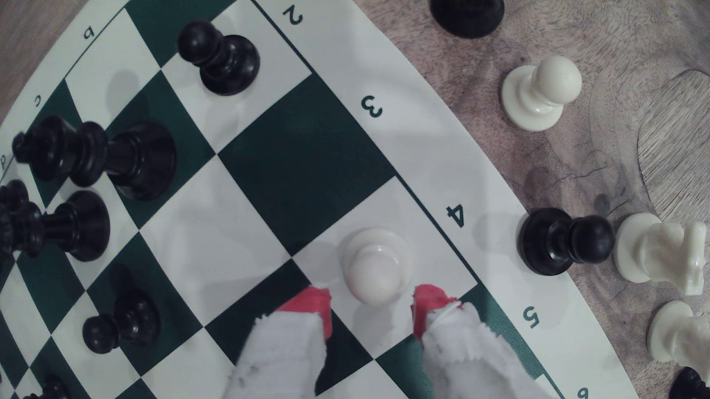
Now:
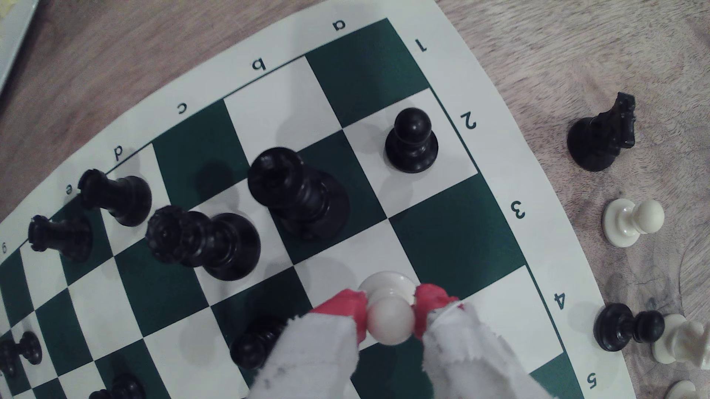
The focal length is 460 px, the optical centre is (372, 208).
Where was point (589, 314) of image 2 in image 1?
[506, 227]
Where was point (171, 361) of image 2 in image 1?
[74, 355]
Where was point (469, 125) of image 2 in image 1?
[294, 21]
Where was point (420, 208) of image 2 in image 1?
[249, 132]
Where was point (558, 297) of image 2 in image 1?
[453, 211]
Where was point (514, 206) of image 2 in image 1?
[365, 103]
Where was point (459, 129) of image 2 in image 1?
[283, 28]
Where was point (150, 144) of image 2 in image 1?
hidden
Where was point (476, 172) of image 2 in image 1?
[310, 73]
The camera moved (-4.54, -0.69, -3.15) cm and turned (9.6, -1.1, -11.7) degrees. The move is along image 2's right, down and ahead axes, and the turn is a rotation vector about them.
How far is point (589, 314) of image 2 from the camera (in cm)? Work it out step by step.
In image 1: (506, 227)
Lens distortion: too large to triangulate
Estimated depth: about 14.7 cm
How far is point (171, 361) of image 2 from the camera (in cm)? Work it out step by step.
In image 1: (74, 355)
Lens distortion: too large to triangulate
Estimated depth: about 15.5 cm
